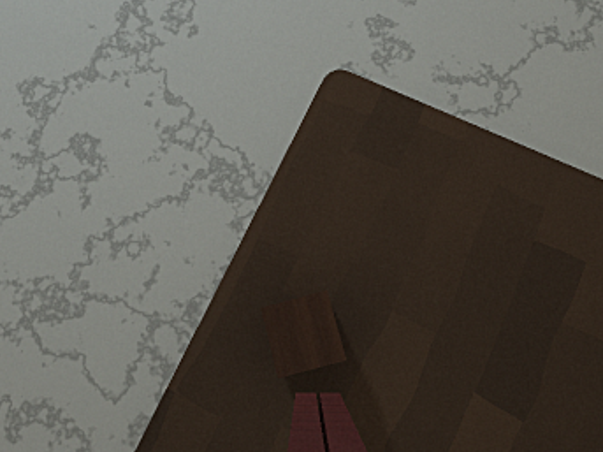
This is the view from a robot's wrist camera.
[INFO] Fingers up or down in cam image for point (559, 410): Down.
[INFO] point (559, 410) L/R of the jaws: Right.
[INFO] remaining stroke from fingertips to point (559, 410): 17.7 centimetres.
